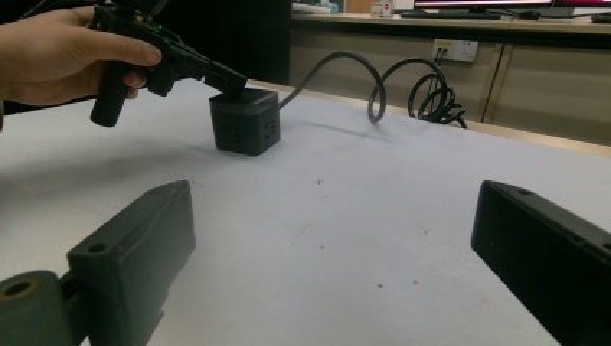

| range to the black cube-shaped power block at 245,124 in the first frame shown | 31.9 cm. |
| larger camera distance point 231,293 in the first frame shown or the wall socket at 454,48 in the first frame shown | The wall socket at 454,48 in the first frame shown. |
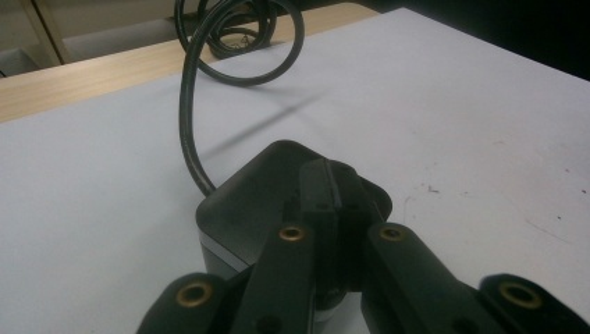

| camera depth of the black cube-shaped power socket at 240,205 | 11.0 cm. |
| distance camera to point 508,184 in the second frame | 22.2 cm. |
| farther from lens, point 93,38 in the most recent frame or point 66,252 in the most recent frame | Point 93,38 in the most recent frame. |
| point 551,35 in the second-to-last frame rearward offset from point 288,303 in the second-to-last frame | 96.8 cm. |
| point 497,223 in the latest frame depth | 19.5 cm. |
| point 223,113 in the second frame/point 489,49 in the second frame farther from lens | Point 489,49 in the second frame. |
